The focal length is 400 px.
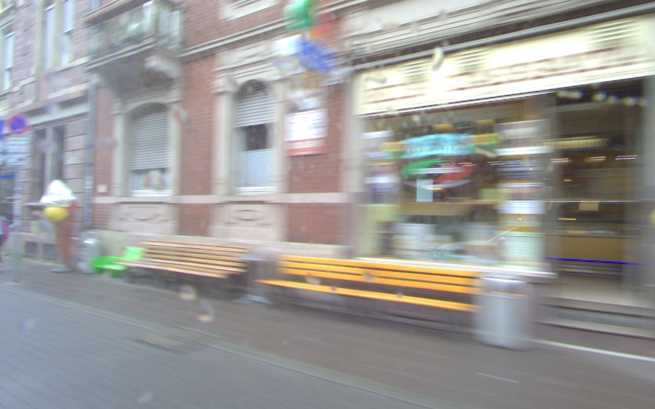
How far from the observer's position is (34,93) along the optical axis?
39.2 feet

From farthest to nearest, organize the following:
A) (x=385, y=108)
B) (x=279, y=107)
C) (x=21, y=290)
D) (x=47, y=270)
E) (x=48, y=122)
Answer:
1. (x=48, y=122)
2. (x=47, y=270)
3. (x=21, y=290)
4. (x=279, y=107)
5. (x=385, y=108)

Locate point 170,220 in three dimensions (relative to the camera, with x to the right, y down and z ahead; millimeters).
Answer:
(-3216, 314, 8258)

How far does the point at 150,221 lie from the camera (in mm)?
8704

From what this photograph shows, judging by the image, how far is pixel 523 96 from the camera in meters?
4.61

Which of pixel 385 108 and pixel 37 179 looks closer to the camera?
pixel 385 108

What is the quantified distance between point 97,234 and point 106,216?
457 mm

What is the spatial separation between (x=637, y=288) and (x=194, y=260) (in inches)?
288

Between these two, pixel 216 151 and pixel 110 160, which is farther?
pixel 110 160

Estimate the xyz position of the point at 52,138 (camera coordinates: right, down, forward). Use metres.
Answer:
(-7.53, -1.75, 11.15)

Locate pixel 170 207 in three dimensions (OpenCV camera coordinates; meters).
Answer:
(-3.22, 0.06, 8.26)

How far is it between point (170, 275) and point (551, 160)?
706cm

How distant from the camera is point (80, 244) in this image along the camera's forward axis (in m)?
9.65

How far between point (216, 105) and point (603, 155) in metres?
8.24

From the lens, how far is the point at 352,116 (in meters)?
5.96

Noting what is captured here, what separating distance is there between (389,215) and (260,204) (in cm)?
228

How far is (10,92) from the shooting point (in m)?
13.1

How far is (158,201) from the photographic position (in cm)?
846

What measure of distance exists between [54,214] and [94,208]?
992mm

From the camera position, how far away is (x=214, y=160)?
7627 mm

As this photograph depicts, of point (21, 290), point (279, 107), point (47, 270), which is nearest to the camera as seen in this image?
point (279, 107)

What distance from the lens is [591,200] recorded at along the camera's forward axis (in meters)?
6.81
